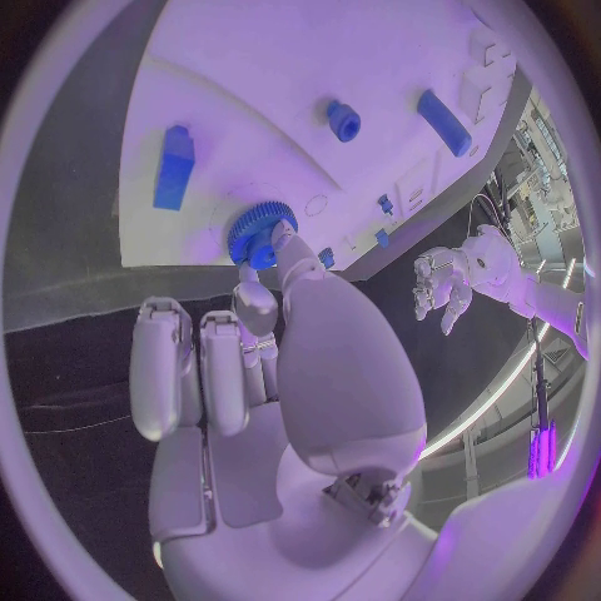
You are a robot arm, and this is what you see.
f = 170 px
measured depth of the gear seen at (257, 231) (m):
0.123
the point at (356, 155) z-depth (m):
0.100
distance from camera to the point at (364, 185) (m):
0.147
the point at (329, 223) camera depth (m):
0.183
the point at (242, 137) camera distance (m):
0.071
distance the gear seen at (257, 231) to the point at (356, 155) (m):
0.087
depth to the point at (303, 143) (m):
0.078
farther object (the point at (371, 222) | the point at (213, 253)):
point at (371, 222)
